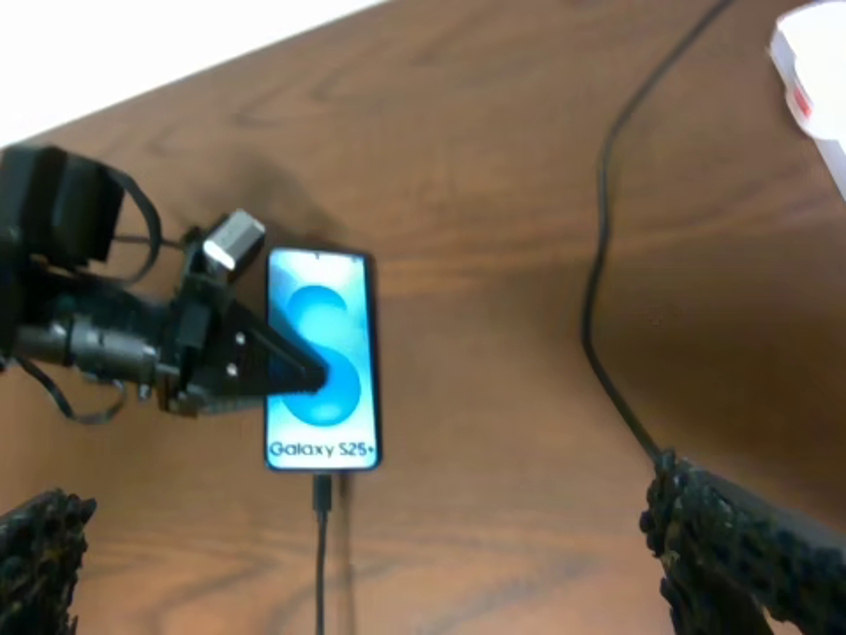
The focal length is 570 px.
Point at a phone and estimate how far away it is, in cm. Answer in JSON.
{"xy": [323, 424], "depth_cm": 36.7}
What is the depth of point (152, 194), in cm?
59.5
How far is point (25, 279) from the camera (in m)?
0.313
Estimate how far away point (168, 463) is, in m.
0.441
